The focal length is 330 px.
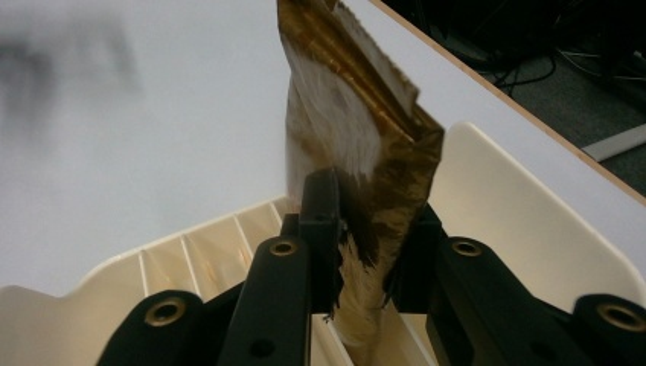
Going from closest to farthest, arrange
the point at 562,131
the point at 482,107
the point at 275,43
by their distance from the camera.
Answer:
the point at 482,107 → the point at 275,43 → the point at 562,131

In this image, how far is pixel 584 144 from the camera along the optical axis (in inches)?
48.62

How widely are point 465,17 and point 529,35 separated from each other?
0.316 metres

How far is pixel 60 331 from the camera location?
146mm

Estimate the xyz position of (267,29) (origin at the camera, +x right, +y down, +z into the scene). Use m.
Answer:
(-0.073, -0.201, 0.435)

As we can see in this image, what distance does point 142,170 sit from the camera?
281 mm

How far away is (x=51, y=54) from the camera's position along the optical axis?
387 millimetres

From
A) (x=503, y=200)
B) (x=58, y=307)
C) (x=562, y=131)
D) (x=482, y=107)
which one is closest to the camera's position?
(x=58, y=307)

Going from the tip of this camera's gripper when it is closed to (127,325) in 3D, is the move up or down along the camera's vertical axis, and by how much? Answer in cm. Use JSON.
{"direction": "down", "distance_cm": 1.7}

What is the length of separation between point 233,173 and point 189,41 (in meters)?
0.229

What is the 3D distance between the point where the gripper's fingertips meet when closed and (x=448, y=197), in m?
0.124

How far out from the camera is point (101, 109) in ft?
1.077

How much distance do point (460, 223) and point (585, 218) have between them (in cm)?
13.5

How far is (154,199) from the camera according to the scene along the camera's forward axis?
26.3cm

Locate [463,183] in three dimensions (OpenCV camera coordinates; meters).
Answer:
(0.086, 0.001, 0.201)

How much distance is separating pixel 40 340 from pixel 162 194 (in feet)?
0.470

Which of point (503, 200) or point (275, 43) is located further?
point (275, 43)

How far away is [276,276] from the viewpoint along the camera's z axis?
6.3 cm

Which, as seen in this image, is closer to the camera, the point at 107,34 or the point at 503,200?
the point at 503,200

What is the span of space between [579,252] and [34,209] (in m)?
0.355

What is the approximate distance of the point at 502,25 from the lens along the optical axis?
1.337 meters

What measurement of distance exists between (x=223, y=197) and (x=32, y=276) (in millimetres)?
134

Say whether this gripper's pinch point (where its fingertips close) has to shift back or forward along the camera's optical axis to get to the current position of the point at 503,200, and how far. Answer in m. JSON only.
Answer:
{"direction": "forward", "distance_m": 0.067}

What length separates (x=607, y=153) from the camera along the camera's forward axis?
3.838ft

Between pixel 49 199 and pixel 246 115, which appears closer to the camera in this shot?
pixel 49 199

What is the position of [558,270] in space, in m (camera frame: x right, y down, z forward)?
(0.113, 0.042, 0.158)

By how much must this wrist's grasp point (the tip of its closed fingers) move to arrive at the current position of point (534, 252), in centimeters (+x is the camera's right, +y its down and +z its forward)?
(9.9, 2.9, 5.6)
